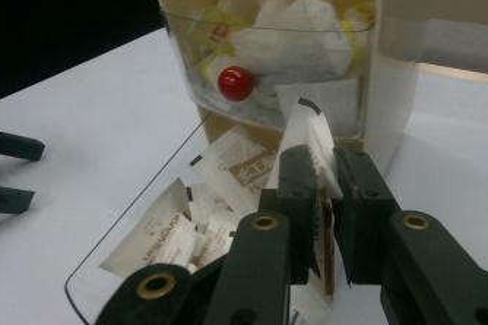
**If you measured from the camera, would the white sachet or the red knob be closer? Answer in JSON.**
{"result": "white sachet"}

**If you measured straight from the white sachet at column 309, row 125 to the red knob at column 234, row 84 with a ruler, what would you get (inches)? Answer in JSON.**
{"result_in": 2}

